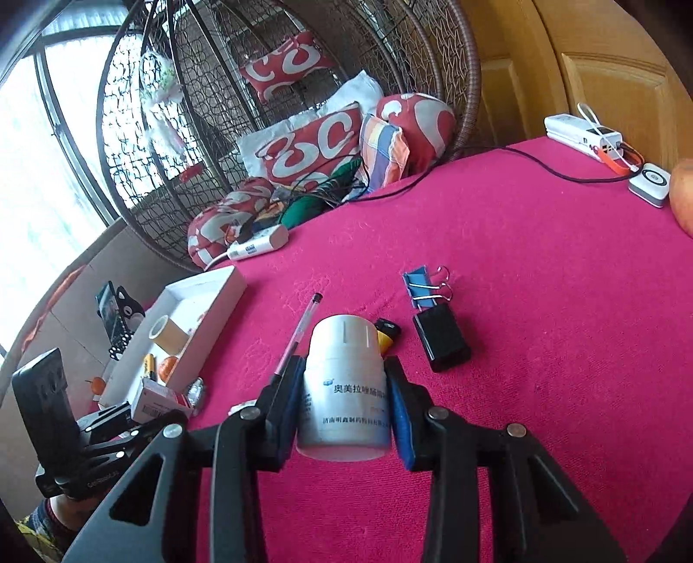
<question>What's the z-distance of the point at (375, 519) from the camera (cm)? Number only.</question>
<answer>11.6</answer>
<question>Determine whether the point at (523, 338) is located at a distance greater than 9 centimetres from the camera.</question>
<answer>Yes</answer>
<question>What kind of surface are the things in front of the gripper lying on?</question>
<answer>They are on a surface covered with bright pink cloth.</answer>
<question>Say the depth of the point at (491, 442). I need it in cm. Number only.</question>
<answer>6.5</answer>
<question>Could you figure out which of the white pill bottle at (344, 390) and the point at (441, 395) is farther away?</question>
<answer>point at (441, 395)</answer>
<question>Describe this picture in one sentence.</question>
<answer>A black gripper holds a white bottle with Chinese writing over a bright pink surface, with a pen, binder clips, a black block-shaped item and a white box of odds and ends nearby, and a hanging chair with cushions behind.</answer>
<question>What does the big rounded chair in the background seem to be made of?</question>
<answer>Woven wicker or rattan</answer>
